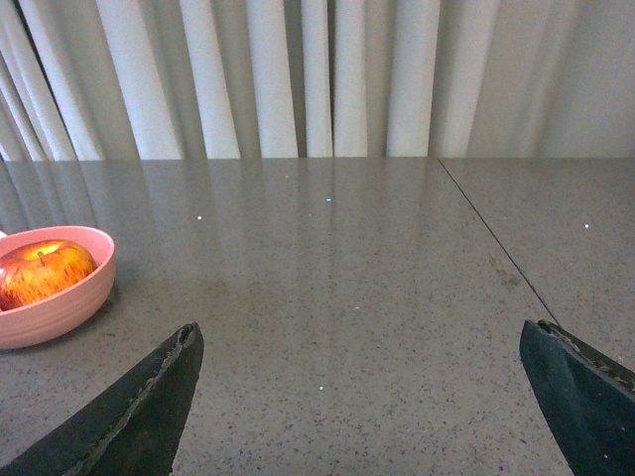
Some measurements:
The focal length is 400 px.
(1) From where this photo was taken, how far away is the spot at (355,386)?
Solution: Estimated at 268 millimeters.
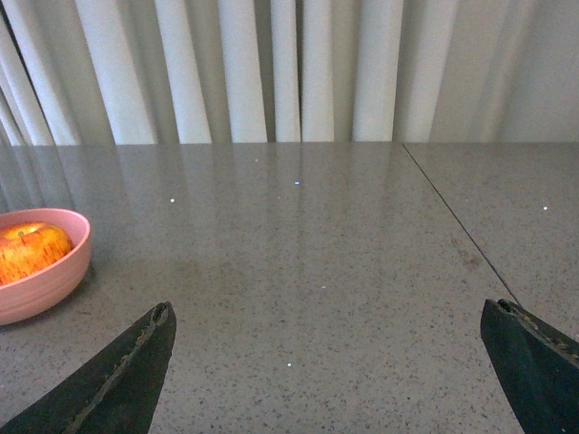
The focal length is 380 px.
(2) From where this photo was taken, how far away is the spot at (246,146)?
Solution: Estimated at 674 millimeters.
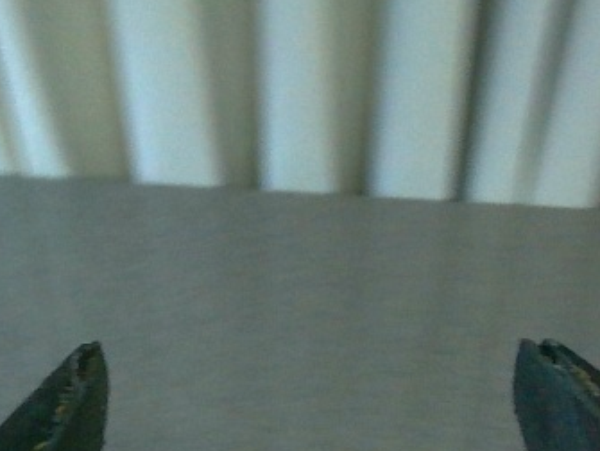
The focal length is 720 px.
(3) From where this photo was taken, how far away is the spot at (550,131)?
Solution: Estimated at 605 millimeters.
